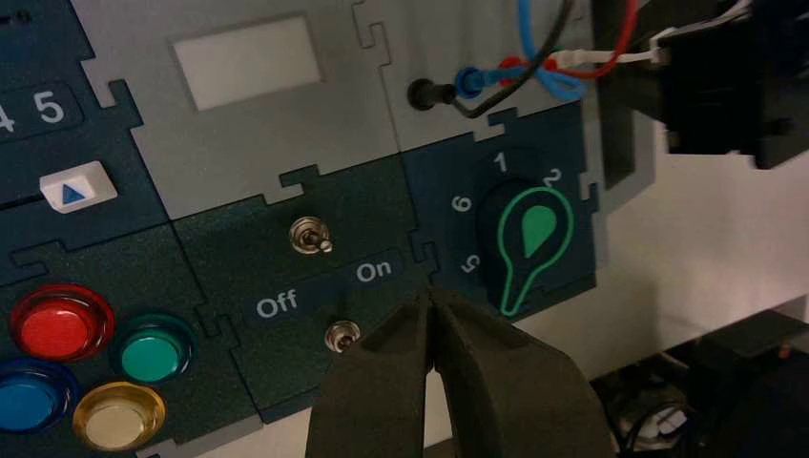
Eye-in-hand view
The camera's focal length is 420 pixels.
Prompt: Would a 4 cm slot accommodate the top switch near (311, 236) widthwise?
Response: Yes

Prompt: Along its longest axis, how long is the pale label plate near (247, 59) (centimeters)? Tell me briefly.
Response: It's about 4.9 cm long.

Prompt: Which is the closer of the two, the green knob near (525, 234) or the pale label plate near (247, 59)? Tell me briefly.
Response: Going with the pale label plate.

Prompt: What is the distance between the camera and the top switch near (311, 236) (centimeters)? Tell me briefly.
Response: The depth is 18.1 cm.

